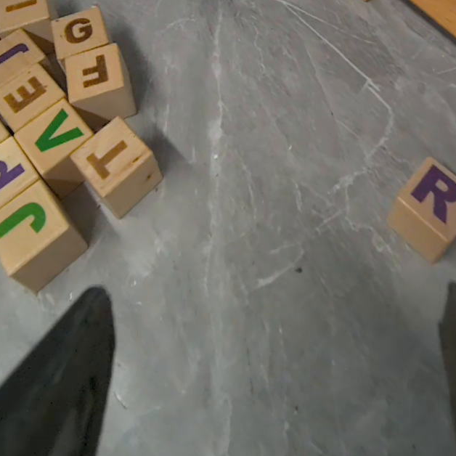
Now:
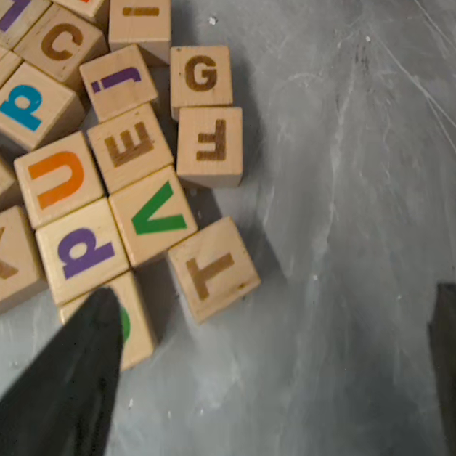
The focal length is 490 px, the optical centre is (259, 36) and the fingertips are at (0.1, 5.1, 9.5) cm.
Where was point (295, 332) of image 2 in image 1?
[205, 199]
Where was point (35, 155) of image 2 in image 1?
out of view
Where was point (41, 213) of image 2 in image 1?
out of view
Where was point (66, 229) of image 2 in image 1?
out of view
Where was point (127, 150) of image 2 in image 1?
[24, 98]
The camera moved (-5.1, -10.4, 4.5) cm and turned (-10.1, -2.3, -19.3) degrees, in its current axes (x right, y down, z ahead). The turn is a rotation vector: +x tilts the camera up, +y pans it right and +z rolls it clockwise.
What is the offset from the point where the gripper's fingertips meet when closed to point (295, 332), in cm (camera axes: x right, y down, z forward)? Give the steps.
Same point in image 1: (205, 199)
Lens distortion: small
Corrected for the turn = (205, 199) rotated by (10.1, 2.3, 19.3) degrees = (192, 86)
Parallax in y = 86 - 332 = -246 px
Pixels from centre = 86 - 36 = 50 px
Depth = (focal length * move down - pixels from centre * move ahead) / parallax = (490 * (-10.4) - 50 * 4.5) / (-246) = (-5096 - 225) / (-246) = -5321 / (-246) = 21.6 cm
Right of the camera ~ 1.6 cm
Down from the camera ~ 12.2 cm
Offset = (right, down, depth) - fingertips = (1.6, 12.2, 21.6) - (0.1, 5.1, 9.5) = (1.5, 7.1, 12.1) cm
Between the fingers? no
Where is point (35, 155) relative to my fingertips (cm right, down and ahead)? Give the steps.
Same point in image 1: out of view, so can't triangulate
Depth by eye ~ 21.2 cm
Right of the camera ~ -9.7 cm
Down from the camera ~ 4.8 cm
Offset = (right, down, depth) - fingertips = (-9.7, 4.8, 21.2) - (0.1, 5.1, 9.5) = (-9.8, -0.3, 11.7) cm
Between the fingers? no
